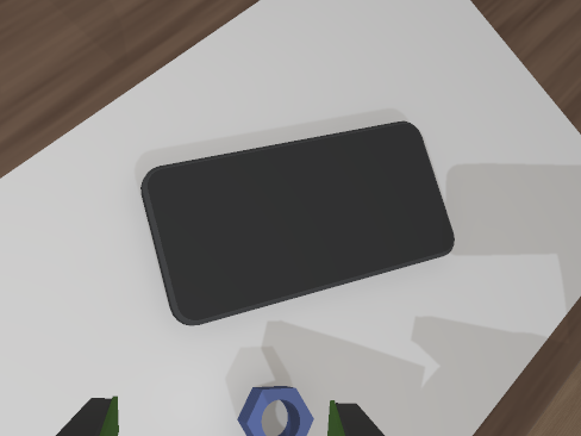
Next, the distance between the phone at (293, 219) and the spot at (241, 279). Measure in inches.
1.5 in

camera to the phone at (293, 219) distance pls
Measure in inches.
10.4 in

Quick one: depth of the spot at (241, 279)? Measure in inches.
9.8 in

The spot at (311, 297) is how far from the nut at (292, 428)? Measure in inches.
2.3 in

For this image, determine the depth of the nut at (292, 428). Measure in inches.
9.7 in

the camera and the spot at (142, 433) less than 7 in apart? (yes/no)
no

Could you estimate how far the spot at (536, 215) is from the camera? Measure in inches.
13.0 in

